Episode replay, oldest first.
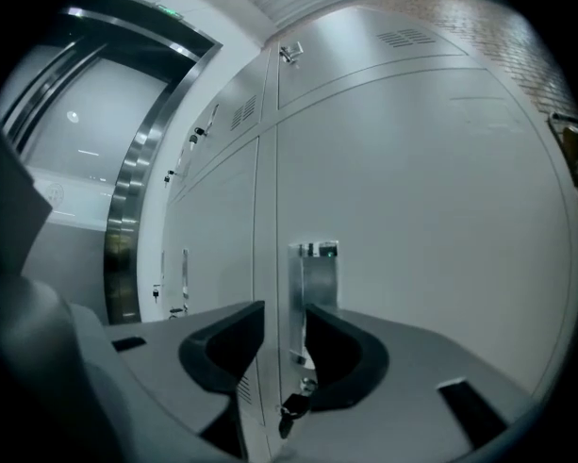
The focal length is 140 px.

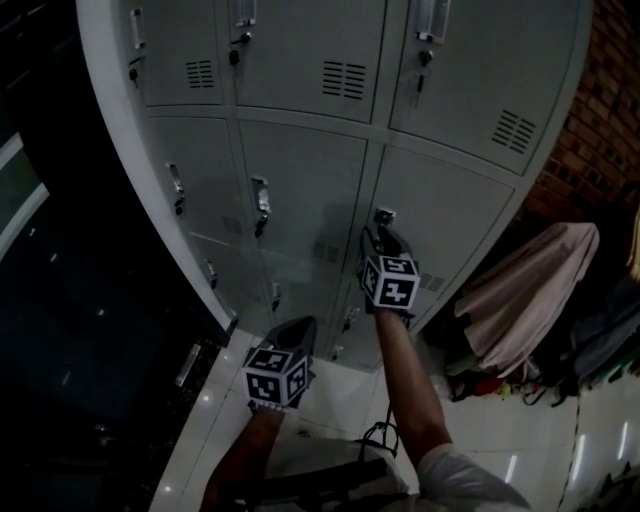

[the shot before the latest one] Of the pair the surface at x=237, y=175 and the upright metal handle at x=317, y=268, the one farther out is the surface at x=237, y=175.
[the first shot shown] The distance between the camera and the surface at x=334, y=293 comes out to 93 millimeters.
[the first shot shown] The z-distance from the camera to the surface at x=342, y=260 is 94 millimeters.
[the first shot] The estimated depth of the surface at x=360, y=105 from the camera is 95 millimeters.
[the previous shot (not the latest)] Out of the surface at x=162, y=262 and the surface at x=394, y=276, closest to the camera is the surface at x=394, y=276.
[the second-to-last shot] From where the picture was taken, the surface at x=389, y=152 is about 81 millimeters away.
